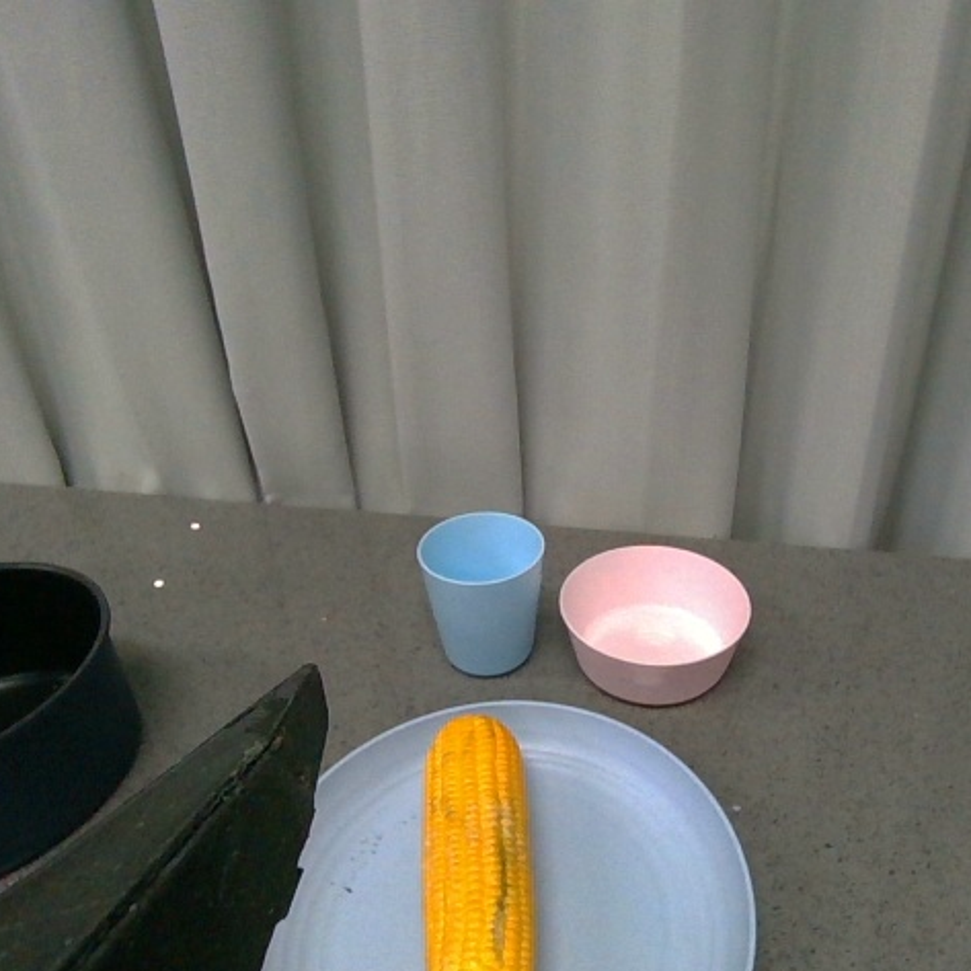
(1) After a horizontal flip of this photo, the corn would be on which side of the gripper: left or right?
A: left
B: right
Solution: B
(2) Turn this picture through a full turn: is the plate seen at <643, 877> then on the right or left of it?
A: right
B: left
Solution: A
